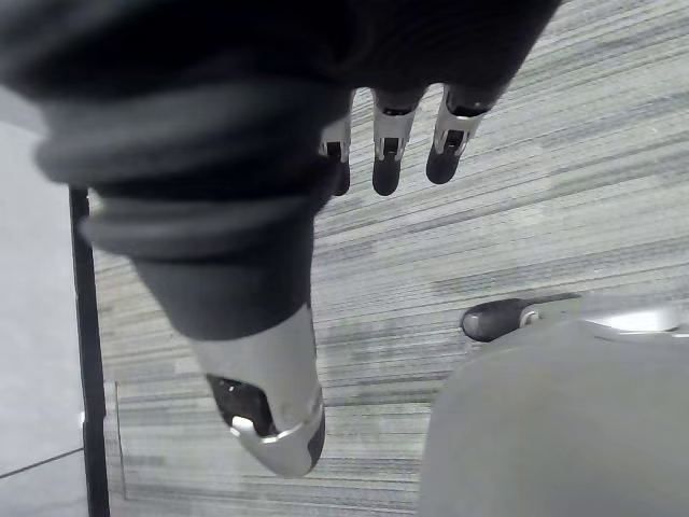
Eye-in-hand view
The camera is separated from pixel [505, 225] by 23.3 inches.
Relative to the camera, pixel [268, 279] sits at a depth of 2.4 inches.
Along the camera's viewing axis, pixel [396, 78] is 2.5 inches out.
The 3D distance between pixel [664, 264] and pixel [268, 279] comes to 27.0 inches.
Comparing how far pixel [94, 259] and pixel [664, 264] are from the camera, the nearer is pixel [664, 264].
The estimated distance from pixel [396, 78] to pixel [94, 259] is 46.2 inches.
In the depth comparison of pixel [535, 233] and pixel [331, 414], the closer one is pixel [535, 233].
